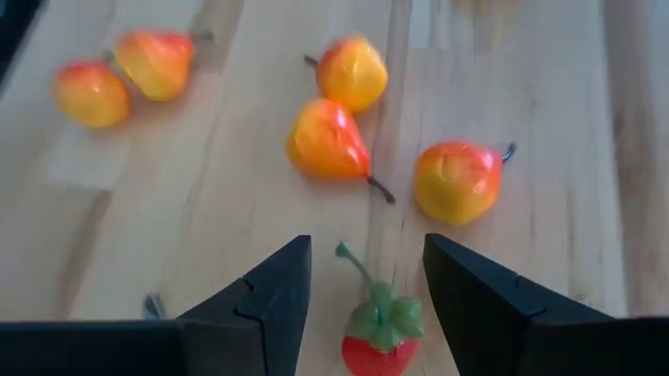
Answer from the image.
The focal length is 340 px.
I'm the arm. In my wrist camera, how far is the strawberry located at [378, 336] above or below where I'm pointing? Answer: Down 0.029 m
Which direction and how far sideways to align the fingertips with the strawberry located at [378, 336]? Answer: Right 0.002 m
